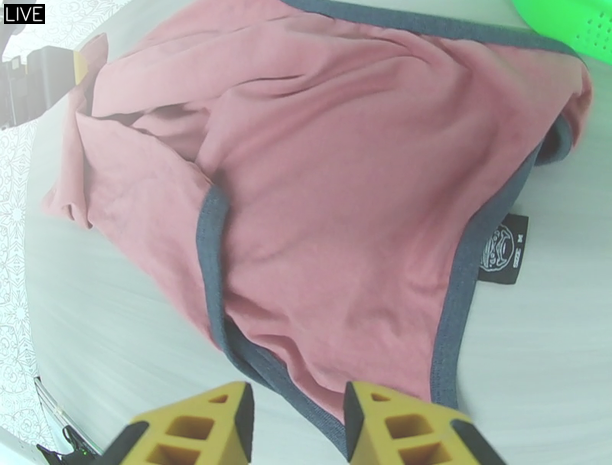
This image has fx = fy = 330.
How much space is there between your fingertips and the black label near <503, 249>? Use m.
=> Something like 0.127 metres.
